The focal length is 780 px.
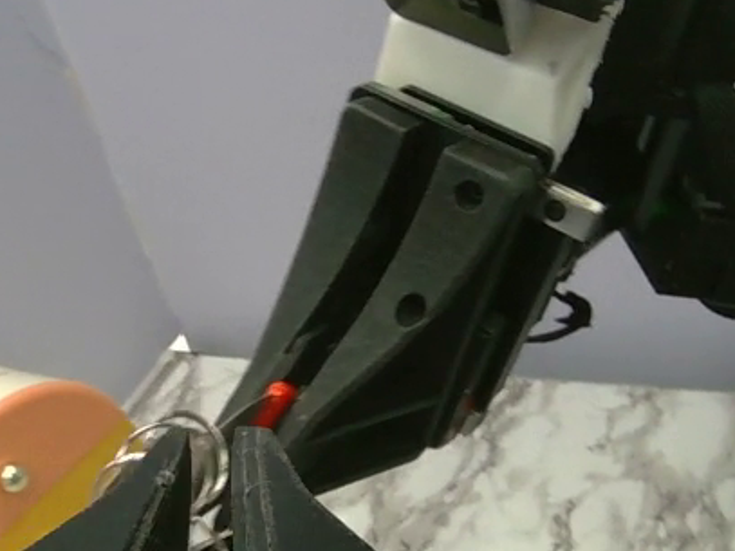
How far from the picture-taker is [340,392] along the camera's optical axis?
209 millimetres

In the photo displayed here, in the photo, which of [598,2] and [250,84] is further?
[250,84]

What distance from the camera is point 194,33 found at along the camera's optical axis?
78.0 centimetres

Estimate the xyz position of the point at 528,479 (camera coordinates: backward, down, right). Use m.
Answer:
(-0.695, 0.179, 0.137)

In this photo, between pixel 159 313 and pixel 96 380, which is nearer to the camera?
pixel 96 380

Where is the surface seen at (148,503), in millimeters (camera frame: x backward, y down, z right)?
(-97, 30, -28)

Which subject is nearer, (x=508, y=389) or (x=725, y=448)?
(x=725, y=448)

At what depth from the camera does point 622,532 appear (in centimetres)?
63.0

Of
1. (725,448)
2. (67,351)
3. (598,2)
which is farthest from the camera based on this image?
(67,351)

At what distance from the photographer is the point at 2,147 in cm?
75.8

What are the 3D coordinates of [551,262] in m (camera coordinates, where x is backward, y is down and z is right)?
(-0.227, -0.003, 0.050)

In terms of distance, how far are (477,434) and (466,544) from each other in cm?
13.0

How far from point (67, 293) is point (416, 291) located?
2.367ft

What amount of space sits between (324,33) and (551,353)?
1.282 ft

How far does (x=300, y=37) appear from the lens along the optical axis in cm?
74.9

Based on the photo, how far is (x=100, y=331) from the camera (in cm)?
89.2

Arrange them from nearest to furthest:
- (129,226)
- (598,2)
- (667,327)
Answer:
(598,2), (667,327), (129,226)

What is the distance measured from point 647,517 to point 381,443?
1.537 feet

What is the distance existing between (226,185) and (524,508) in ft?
1.509

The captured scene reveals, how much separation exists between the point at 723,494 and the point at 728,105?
0.465 metres

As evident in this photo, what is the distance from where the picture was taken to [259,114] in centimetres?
80.7

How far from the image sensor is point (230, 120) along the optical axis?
823 mm

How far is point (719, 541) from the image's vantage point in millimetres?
608
